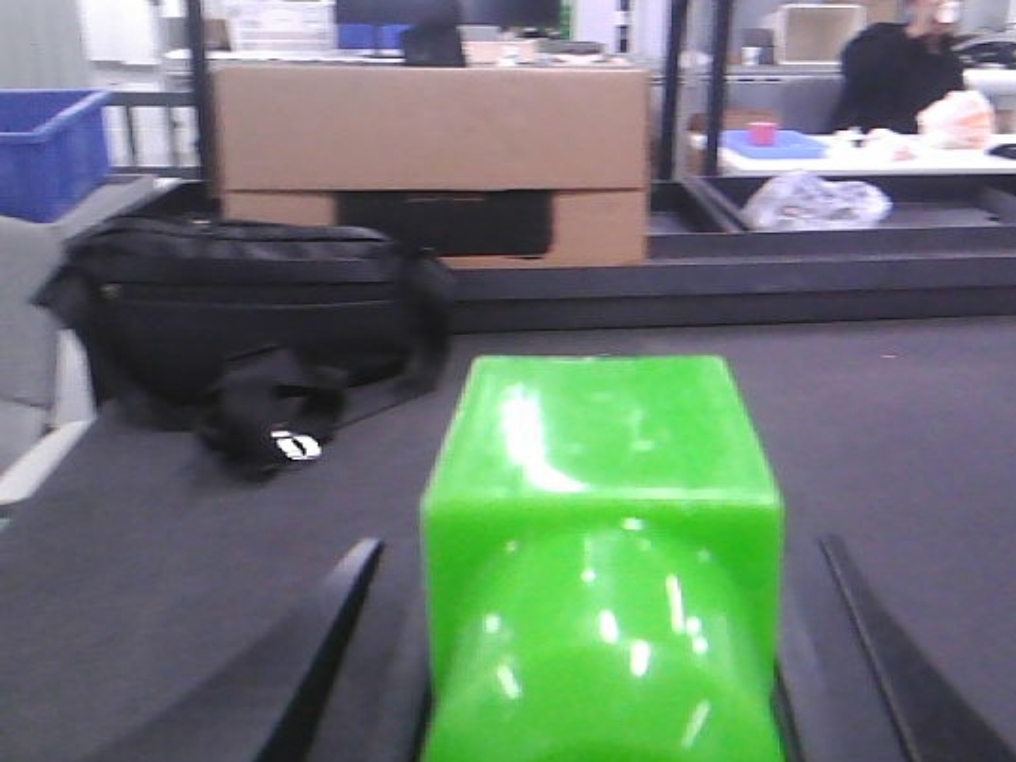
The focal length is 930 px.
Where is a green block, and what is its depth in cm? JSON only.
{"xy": [602, 505], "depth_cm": 9.3}
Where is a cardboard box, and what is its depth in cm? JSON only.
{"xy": [299, 127], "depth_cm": 95.3}
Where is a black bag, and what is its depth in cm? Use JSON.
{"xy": [233, 331], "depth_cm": 83.7}
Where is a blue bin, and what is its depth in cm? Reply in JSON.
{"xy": [52, 129], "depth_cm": 143.4}
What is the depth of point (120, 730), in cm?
48.9
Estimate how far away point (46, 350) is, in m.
1.157
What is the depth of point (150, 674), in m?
0.535
